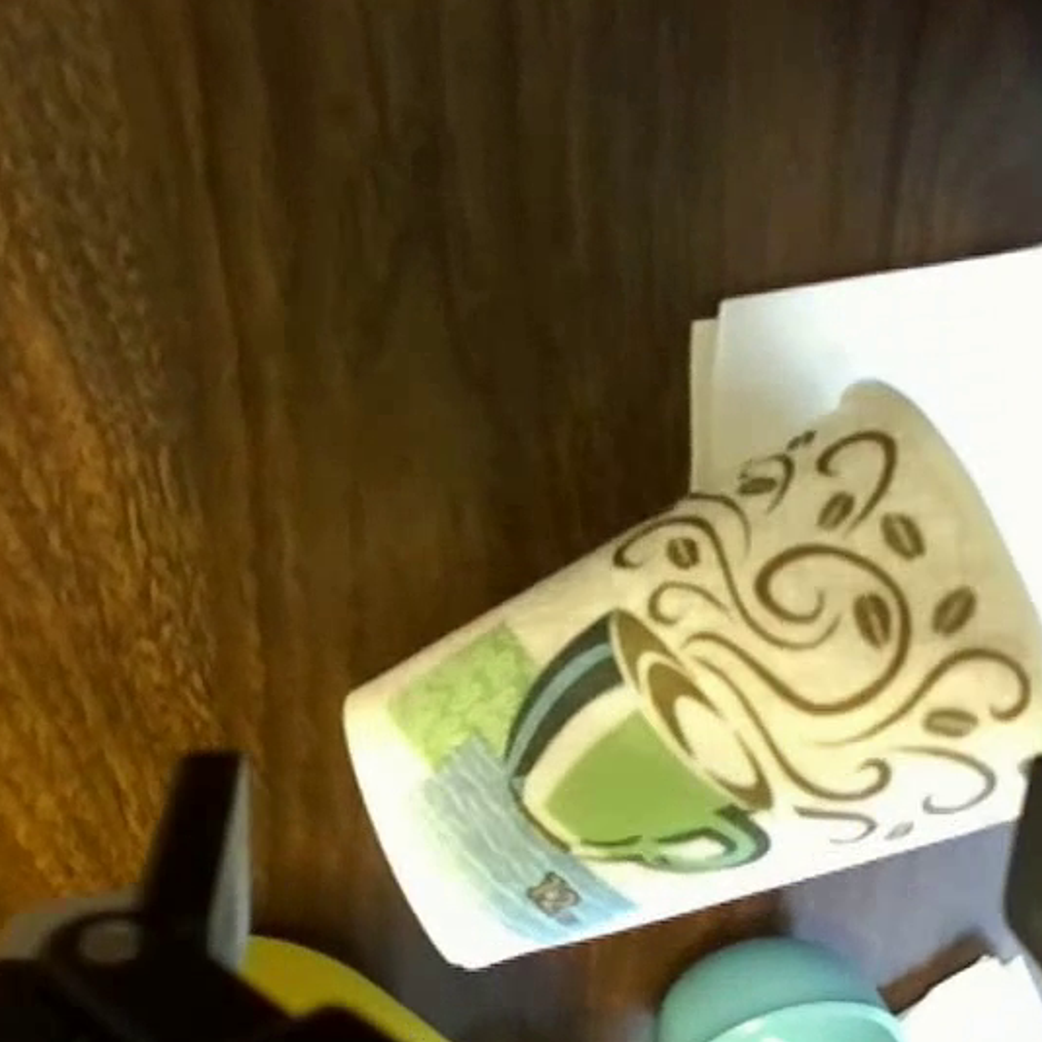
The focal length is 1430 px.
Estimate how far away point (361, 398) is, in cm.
26.6
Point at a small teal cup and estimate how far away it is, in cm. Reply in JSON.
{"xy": [776, 1021], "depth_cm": 33.1}
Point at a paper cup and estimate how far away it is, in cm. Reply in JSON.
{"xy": [758, 704], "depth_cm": 20.5}
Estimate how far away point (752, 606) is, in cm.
20.7
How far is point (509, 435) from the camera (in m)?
0.277
